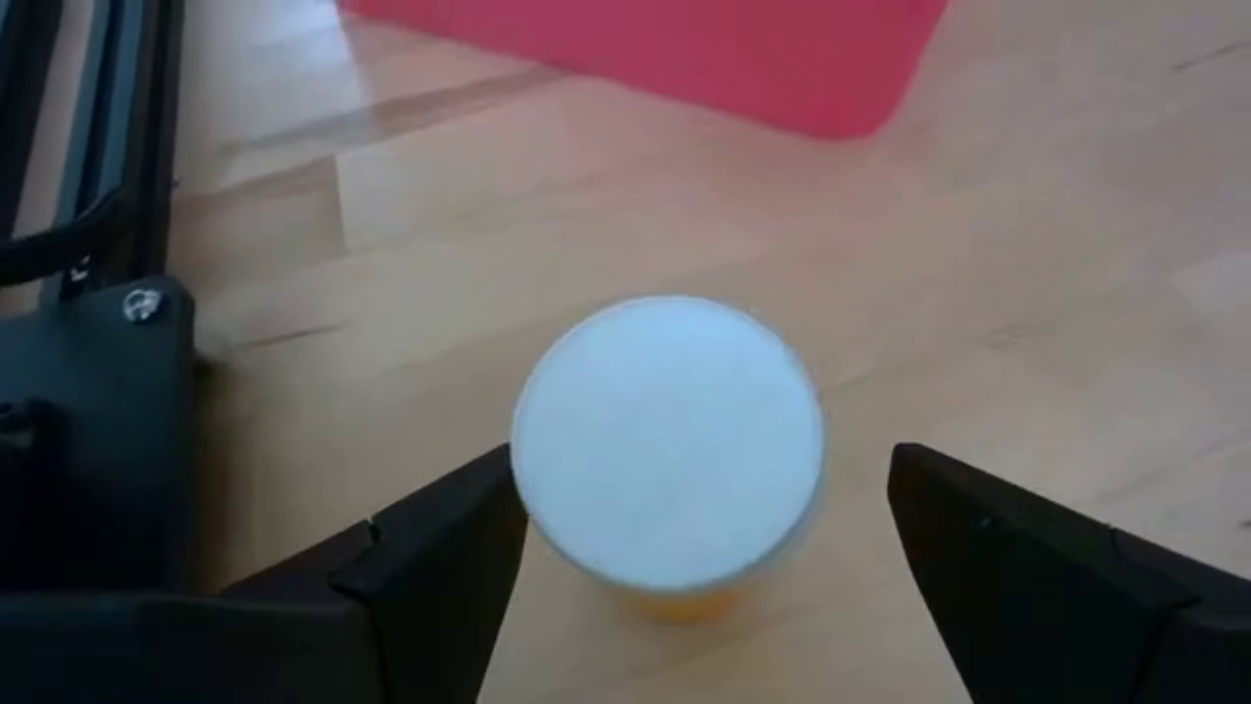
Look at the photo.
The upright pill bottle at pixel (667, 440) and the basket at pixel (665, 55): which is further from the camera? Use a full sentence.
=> In this photo, of the upright pill bottle at pixel (667, 440) and the basket at pixel (665, 55), the more distant one is the basket.
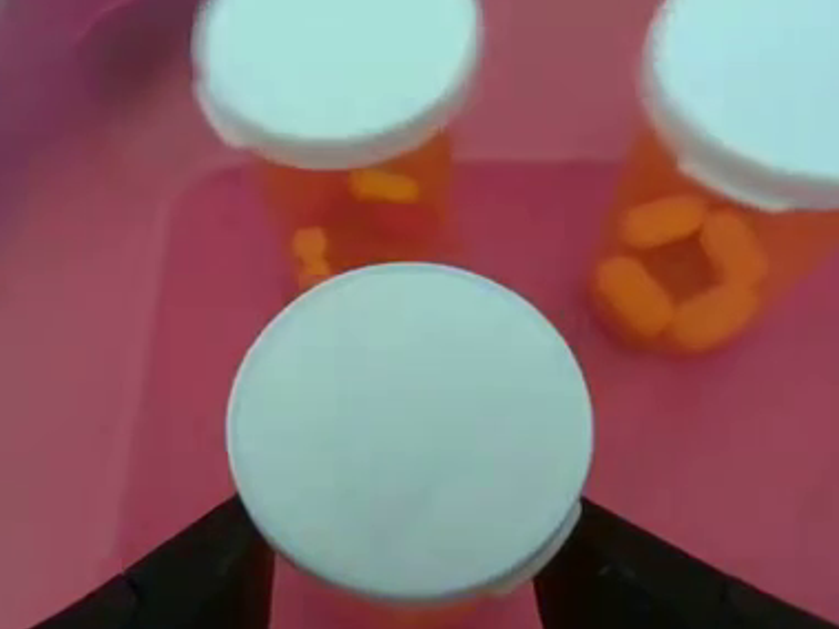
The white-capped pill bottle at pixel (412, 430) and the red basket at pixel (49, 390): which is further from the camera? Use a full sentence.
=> In this photo, of the white-capped pill bottle at pixel (412, 430) and the red basket at pixel (49, 390), the more distant one is the red basket.
